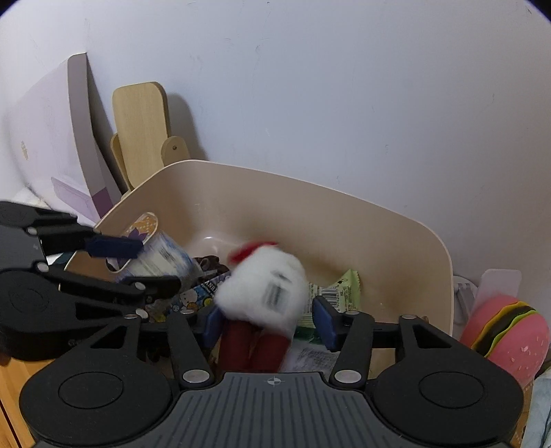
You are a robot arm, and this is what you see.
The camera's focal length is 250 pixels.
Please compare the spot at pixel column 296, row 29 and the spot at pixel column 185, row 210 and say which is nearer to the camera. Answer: the spot at pixel column 296, row 29
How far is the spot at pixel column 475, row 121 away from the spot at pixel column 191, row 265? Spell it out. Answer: twenty-six centimetres
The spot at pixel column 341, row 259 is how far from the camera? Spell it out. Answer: twenty-six centimetres
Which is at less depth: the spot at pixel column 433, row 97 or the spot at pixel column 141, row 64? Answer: the spot at pixel column 433, row 97
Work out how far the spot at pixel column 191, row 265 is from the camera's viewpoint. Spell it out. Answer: seventeen centimetres
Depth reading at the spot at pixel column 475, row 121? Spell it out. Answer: fifteen centimetres
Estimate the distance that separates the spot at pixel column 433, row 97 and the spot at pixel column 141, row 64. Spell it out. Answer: thirty-six centimetres
